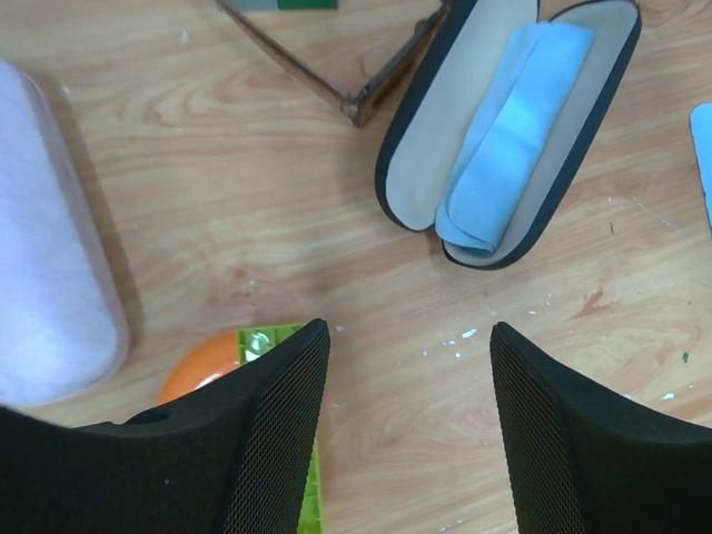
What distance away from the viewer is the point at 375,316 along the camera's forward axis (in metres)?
0.257

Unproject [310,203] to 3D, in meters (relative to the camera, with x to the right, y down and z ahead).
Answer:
(-0.023, -0.034, 0.261)

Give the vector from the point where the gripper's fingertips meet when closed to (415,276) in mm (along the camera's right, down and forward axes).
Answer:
(17, -15, 111)

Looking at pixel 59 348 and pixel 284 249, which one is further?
pixel 284 249

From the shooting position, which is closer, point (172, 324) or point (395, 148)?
point (395, 148)

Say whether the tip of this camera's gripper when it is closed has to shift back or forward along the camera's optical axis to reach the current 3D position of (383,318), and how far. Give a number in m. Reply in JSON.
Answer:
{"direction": "forward", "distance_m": 0.109}

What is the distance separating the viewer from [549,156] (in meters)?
0.239

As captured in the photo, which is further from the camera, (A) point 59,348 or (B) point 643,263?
(B) point 643,263

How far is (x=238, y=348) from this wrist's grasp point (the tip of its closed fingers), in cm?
10.1

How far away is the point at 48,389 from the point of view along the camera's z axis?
0.221 metres

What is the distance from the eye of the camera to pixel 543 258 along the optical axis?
10.36 inches

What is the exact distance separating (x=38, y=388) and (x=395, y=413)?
0.531 feet

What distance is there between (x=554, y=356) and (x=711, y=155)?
6.36 inches

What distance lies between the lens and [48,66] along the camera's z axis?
26.1 cm

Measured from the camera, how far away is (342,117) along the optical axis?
266 mm

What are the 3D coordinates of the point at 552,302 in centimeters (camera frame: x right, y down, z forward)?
(11.1, 2.0, 26.1)

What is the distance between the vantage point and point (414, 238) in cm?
26.1

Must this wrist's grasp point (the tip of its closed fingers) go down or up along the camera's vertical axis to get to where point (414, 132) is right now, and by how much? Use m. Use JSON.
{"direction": "up", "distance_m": 0.082}

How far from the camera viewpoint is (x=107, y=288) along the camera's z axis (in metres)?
0.232

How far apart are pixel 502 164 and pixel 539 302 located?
0.262 ft

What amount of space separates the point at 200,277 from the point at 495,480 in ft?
0.621

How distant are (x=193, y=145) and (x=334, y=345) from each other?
128mm

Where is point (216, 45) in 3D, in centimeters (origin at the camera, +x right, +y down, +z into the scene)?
(-7.4, -11.9, 26.6)

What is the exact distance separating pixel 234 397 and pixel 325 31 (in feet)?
0.777

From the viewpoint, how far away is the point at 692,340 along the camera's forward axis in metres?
0.262
